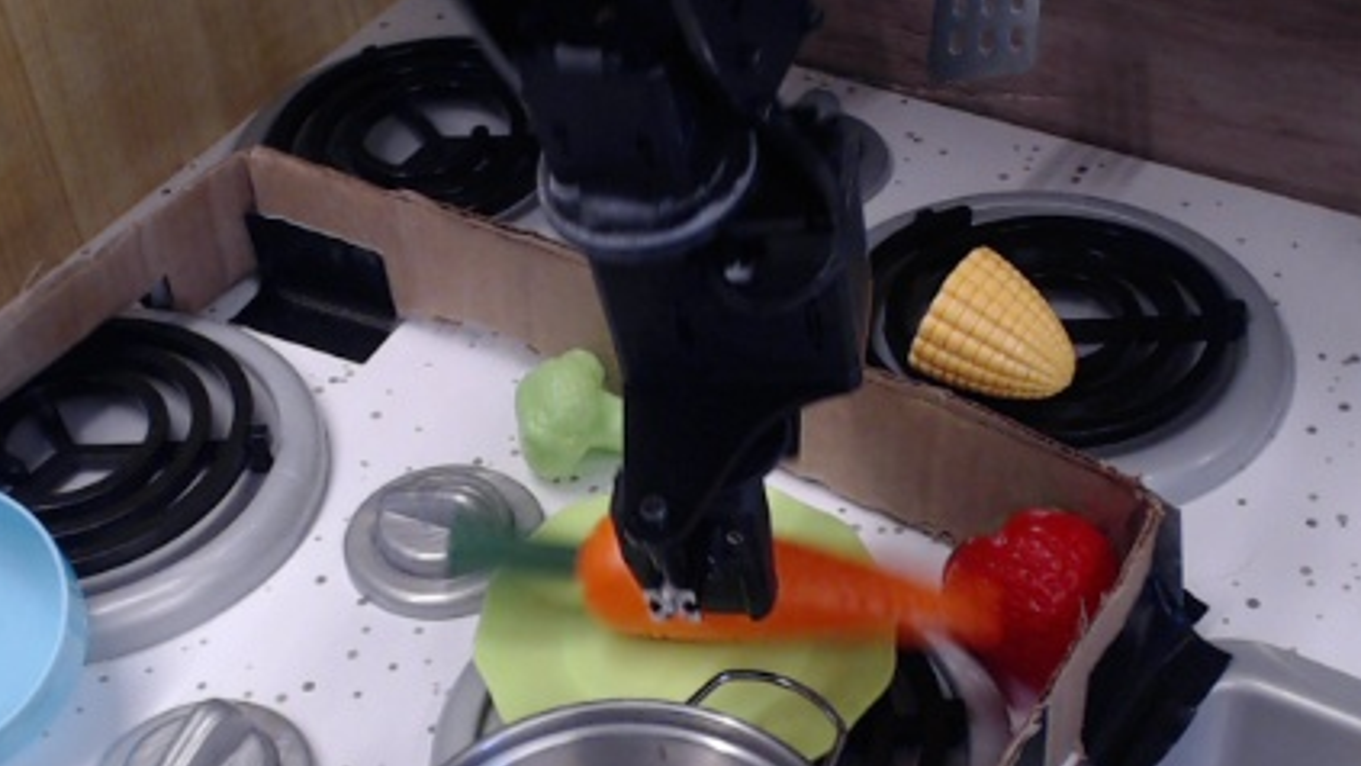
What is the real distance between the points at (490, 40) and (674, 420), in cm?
8.0
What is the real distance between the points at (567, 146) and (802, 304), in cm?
5.1
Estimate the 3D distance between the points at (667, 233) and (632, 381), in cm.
4.5
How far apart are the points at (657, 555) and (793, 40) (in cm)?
9.3
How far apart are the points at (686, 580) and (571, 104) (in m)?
0.093
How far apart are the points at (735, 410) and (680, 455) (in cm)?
1.4
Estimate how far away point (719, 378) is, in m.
0.370
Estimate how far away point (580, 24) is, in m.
0.318
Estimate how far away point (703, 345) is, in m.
0.363
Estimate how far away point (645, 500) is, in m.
0.360
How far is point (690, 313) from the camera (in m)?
0.356
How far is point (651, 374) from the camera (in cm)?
37.2
